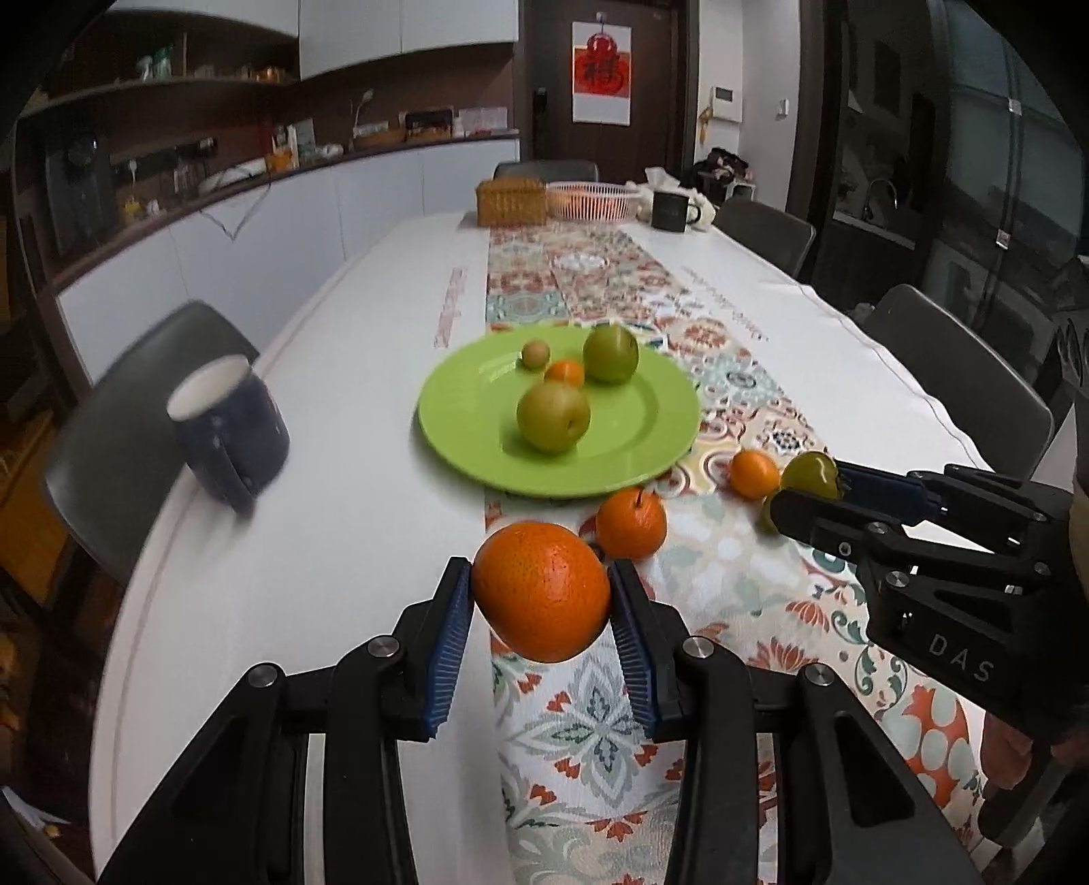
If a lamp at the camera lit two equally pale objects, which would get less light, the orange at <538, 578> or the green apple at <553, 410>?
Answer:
The green apple
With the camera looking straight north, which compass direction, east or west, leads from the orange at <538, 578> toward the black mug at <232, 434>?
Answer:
West
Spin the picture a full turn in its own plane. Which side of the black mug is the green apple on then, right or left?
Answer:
Right
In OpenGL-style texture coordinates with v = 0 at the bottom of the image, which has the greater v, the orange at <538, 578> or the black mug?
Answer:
The black mug
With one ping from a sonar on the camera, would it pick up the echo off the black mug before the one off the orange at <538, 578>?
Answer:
No
